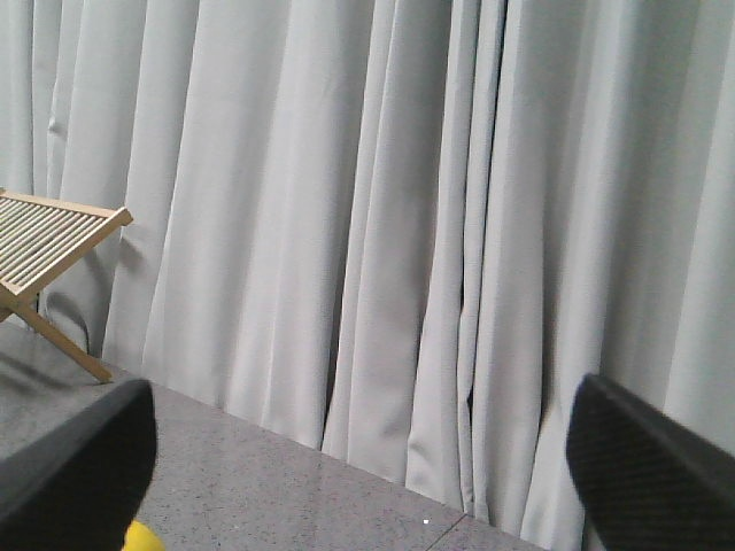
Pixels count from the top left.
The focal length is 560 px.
- i need the depth for the spot at pixel (226, 59)
[A] 414 mm [B] 1576 mm [C] 807 mm [D] 3077 mm
- C
- How far back from the lens is the spot at pixel (621, 351)?
[A] 130 mm [B] 559 mm [C] 269 mm [D] 62 mm
- B
- what depth is the spot at pixel (564, 94) at
[A] 1227 mm [B] 589 mm
- B
- How far from the camera would you say the spot at pixel (304, 517) is?
[A] 575 mm [B] 362 mm
- A
